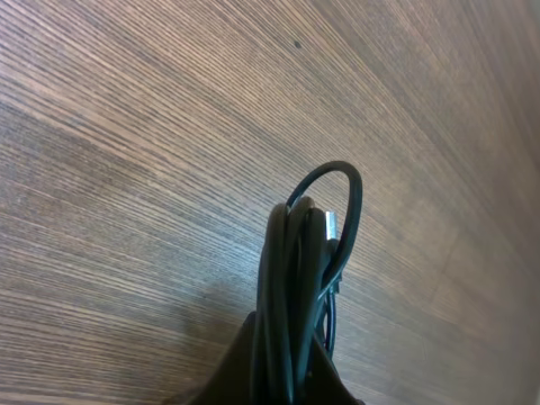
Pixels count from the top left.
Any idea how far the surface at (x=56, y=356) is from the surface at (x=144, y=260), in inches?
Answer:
2.5 inches
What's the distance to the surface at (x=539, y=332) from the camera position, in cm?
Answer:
60.0 centimetres
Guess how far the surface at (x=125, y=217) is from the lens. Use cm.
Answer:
19.7 centimetres
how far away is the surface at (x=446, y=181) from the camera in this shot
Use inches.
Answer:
14.6 inches
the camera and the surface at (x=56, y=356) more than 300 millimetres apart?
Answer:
no
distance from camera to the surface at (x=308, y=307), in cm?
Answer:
7.8 centimetres
